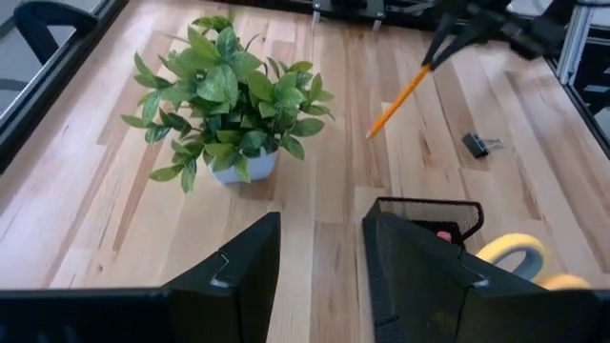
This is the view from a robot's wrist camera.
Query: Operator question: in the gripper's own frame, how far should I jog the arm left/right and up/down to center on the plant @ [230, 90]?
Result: To center the plant @ [230, 90] on the tool axis, the gripper moves 0.060 m to the left and 0.038 m up.
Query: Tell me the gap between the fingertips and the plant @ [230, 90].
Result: The fingertips are 0.128 m from the plant @ [230, 90].
